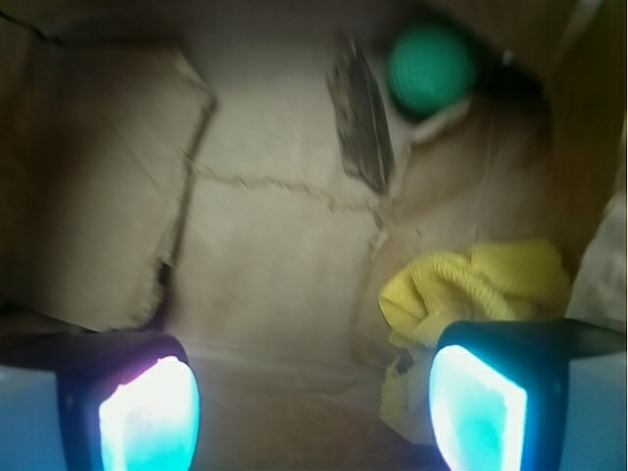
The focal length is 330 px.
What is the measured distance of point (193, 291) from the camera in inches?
7.21

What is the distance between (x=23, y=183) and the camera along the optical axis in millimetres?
169

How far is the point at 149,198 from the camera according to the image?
17.8 cm

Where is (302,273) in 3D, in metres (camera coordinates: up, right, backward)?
(-0.019, 0.002, -0.184)

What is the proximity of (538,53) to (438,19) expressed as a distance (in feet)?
0.20

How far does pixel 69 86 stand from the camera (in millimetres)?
174

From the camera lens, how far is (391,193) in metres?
0.17

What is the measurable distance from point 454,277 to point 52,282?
0.21m

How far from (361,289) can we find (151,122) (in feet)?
0.49

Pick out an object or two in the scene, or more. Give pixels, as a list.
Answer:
- yellow cloth (486, 287)

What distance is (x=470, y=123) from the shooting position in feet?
0.54

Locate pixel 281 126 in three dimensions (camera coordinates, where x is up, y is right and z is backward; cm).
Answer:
(6.4, -1.0, -18.1)

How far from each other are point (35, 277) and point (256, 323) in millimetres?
130

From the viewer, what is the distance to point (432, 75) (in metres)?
0.14

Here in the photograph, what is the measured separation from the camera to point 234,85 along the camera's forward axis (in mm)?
179
